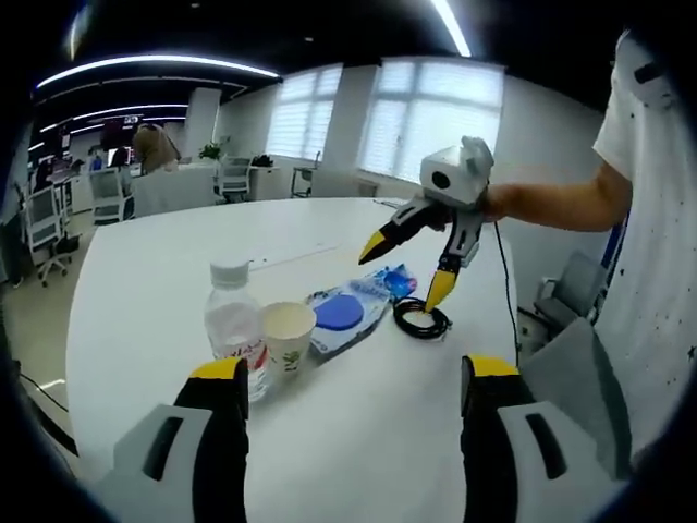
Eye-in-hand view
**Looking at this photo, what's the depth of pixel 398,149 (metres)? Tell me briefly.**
It's 2.61 m away.

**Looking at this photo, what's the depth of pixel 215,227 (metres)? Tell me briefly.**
It's 0.67 m away.

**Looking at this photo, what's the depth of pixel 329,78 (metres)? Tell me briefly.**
It's 2.91 m away.

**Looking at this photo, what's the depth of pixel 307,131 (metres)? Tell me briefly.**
It's 3.38 m away.

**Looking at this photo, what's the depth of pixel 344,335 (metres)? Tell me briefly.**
It's 0.35 m away.

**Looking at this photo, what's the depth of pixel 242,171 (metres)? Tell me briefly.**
It's 2.93 m away.

